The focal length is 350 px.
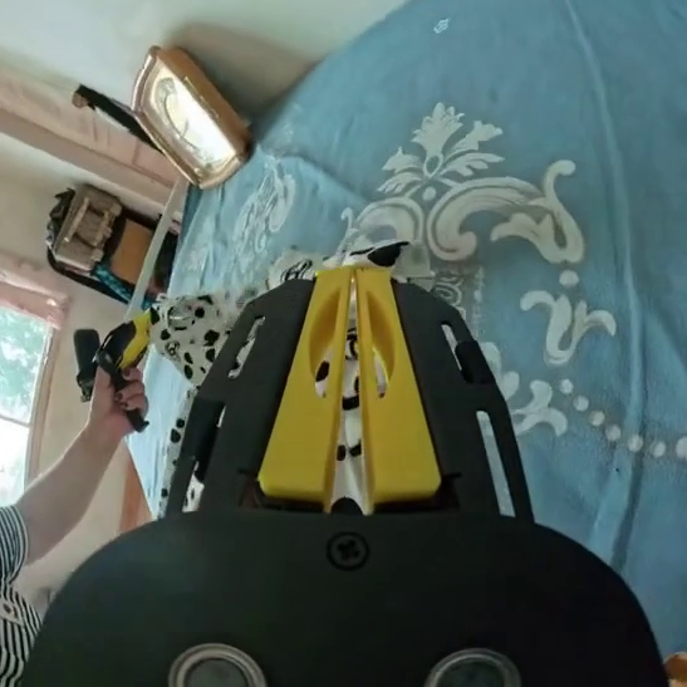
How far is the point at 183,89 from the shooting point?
585mm

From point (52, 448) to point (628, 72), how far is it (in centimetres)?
372.3

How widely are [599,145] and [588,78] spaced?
0.060 metres

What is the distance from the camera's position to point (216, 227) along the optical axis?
75.4 centimetres

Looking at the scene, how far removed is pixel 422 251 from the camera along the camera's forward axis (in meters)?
0.265

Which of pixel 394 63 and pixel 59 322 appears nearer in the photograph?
pixel 394 63

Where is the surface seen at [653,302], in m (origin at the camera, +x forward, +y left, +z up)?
(0.132, -0.154, 0.013)

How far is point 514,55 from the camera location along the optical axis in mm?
206

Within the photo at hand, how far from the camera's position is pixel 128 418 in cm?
47.0

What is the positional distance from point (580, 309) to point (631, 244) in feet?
0.149

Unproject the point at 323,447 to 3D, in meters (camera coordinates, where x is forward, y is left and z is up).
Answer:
(0.071, 0.004, -0.021)

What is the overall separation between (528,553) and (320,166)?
1.512 ft

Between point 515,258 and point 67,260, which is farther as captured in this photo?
point 67,260

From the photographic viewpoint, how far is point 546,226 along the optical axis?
7.26 inches

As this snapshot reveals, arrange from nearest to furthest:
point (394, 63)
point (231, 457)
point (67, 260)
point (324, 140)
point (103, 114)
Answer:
point (231, 457) → point (394, 63) → point (324, 140) → point (103, 114) → point (67, 260)

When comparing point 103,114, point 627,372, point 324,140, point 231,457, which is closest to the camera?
point 231,457

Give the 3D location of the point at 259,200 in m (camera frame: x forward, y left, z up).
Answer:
(0.579, 0.153, 0.252)

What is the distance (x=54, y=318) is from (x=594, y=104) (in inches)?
129.32

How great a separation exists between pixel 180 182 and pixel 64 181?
5.503ft

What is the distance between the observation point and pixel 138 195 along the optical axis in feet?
5.619

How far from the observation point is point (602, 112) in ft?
0.501

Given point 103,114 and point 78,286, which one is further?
point 78,286

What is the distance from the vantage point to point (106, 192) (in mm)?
1771
